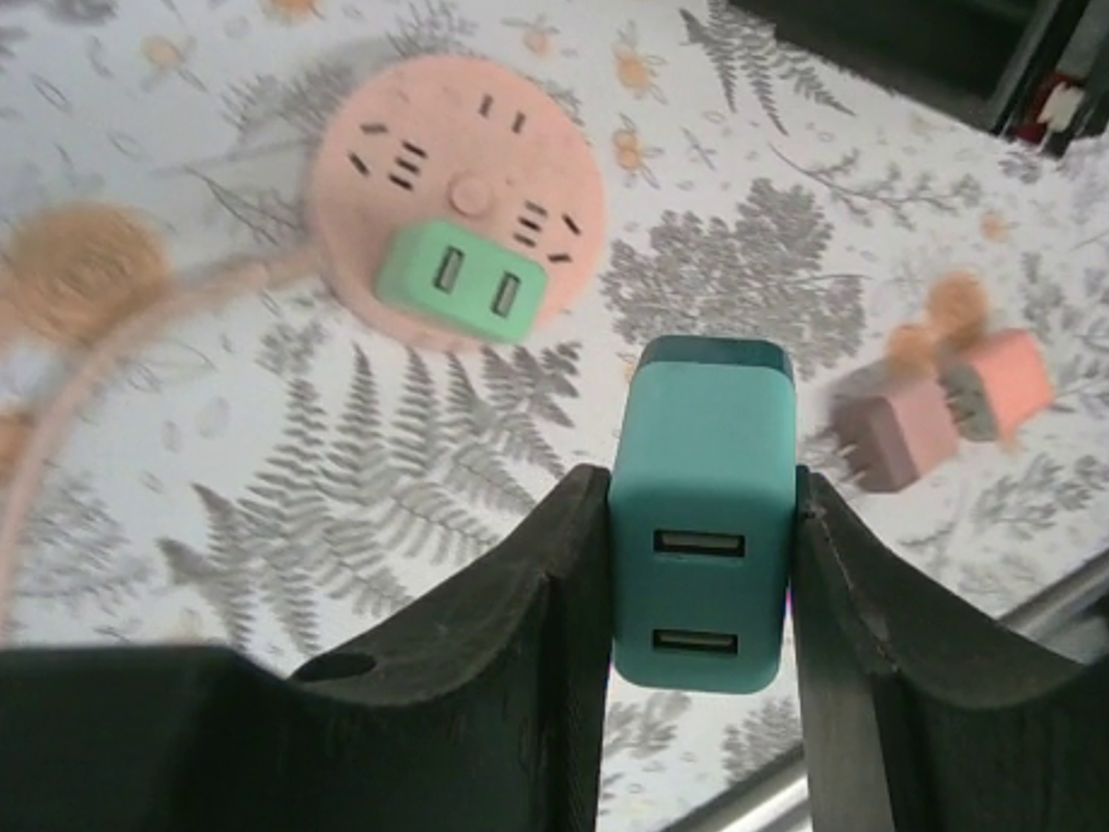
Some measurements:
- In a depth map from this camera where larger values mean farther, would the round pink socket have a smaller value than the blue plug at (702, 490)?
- No.
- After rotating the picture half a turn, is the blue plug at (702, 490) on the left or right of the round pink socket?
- Left.
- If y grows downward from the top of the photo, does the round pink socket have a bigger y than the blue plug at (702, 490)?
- No.
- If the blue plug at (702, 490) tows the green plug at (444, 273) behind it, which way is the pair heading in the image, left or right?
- Right.
